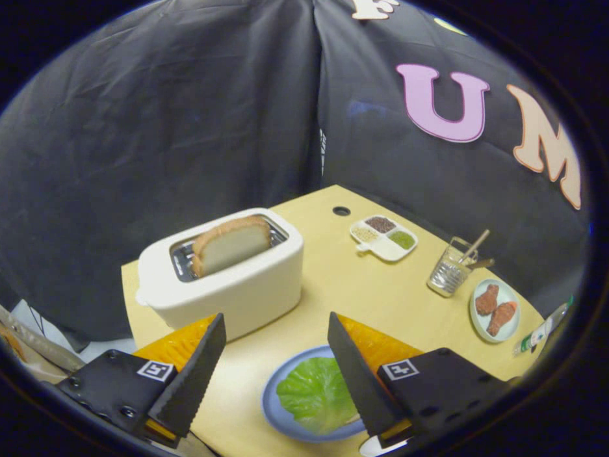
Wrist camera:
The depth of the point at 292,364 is two hundred thirty-six millimetres.
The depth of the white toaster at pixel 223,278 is one hundred ninety-five millimetres.
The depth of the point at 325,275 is four hundred fourteen millimetres.
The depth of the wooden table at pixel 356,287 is three hundred ninety-six millimetres.
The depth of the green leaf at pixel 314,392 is one hundred ninety-seven millimetres.
